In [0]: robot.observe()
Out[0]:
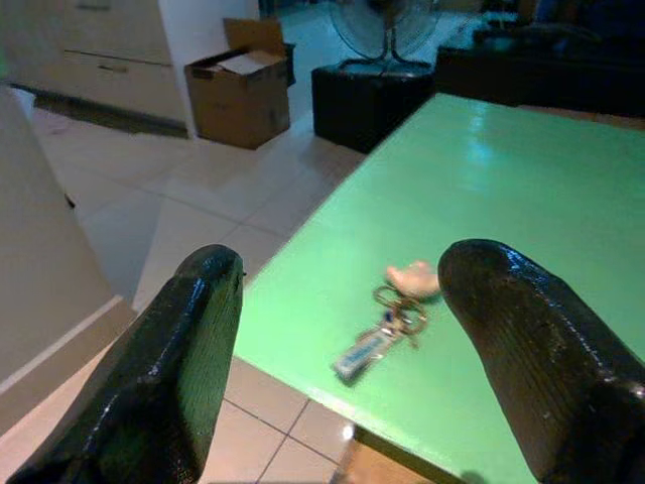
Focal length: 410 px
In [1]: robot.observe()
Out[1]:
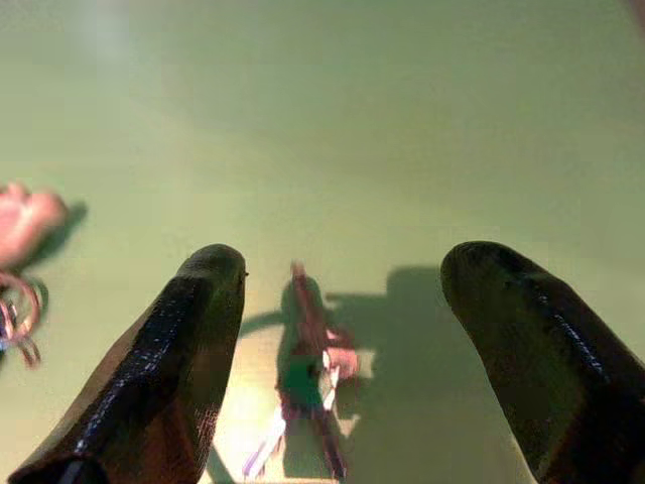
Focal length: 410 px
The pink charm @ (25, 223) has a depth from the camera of 0.16 meters.
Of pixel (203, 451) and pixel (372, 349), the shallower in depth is pixel (203, 451).
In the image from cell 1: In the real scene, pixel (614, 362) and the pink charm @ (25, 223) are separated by 0.20 meters, point to point.
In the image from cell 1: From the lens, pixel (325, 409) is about 0.14 meters away.
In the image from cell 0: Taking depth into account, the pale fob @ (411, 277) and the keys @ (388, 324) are 0.04 meters apart.
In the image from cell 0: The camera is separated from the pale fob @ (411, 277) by 0.31 meters.
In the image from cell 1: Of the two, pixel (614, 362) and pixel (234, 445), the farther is pixel (234, 445).
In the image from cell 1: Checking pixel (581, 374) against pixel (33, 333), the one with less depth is pixel (581, 374).
